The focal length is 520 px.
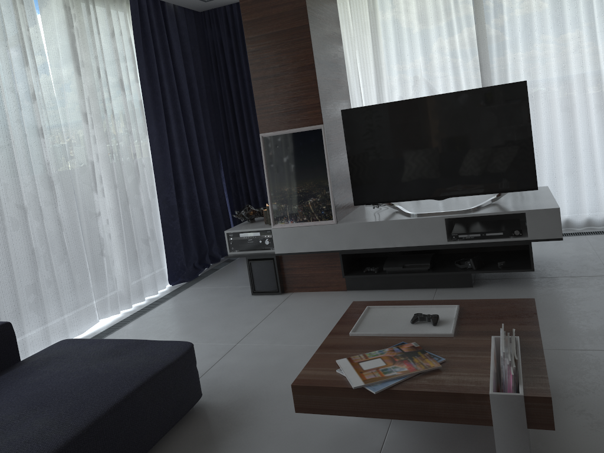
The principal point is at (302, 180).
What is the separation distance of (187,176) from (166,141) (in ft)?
1.43

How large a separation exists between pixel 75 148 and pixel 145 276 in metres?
1.21

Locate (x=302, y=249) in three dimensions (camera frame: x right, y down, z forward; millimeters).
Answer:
(2, 505, 3767)

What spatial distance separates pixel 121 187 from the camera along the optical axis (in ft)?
13.6

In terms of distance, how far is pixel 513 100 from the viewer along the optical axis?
332cm

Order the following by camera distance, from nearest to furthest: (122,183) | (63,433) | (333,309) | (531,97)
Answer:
(63,433)
(333,309)
(122,183)
(531,97)

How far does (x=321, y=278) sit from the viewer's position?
12.5 ft

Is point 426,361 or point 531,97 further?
point 531,97

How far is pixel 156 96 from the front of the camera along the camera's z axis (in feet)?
15.1

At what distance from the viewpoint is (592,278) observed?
3.29 metres

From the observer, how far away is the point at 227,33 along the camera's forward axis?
534 centimetres

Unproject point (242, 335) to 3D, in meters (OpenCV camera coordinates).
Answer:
(-0.37, 0.95, 3.19)

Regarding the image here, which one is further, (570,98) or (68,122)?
(570,98)

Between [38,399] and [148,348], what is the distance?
541 millimetres

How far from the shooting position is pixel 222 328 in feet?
11.1

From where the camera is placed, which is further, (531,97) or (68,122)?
(531,97)

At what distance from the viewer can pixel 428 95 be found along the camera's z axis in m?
4.81

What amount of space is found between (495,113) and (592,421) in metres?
1.99

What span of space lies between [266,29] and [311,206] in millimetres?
1291

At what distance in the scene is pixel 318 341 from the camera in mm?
2931

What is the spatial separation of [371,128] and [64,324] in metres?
2.47

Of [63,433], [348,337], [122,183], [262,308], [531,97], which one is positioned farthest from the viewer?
[531,97]

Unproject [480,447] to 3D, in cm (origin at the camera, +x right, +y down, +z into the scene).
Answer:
(62, 94, 182)
